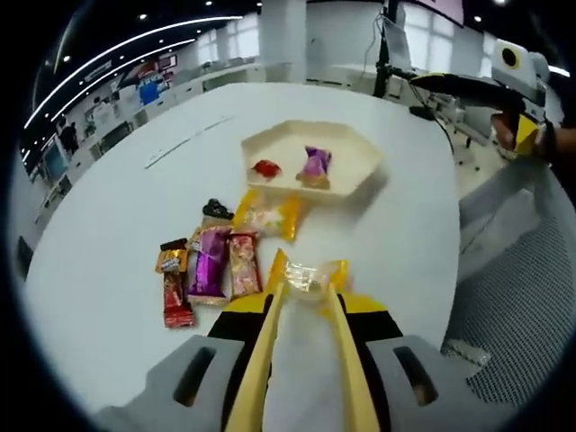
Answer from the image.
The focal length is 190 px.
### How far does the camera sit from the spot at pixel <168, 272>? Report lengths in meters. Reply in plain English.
The spot at pixel <168, 272> lies at roughly 0.154 m from the camera.

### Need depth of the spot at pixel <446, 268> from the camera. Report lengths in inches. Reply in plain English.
From the lens, the spot at pixel <446, 268> is about 6.4 in away.

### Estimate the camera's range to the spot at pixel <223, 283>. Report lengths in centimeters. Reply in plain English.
Looking through the camera, the spot at pixel <223, 283> is about 16.4 cm away.

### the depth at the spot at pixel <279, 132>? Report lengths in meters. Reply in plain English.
The estimated depth of the spot at pixel <279, 132> from the camera is 0.326 m.

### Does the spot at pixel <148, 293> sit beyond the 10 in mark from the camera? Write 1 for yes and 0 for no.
0

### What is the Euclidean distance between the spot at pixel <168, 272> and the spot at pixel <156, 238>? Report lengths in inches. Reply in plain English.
Straight-line distance, the spot at pixel <168, 272> to the spot at pixel <156, 238>: 3.2 in.

